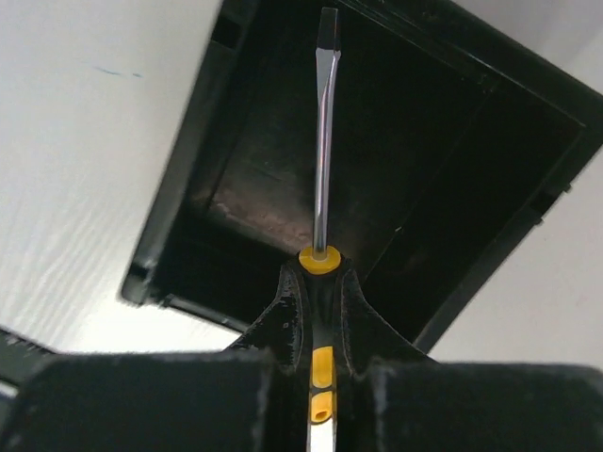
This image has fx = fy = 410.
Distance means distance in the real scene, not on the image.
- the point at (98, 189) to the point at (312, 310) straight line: 17.2 cm
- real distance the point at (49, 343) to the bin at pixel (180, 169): 21.0 cm
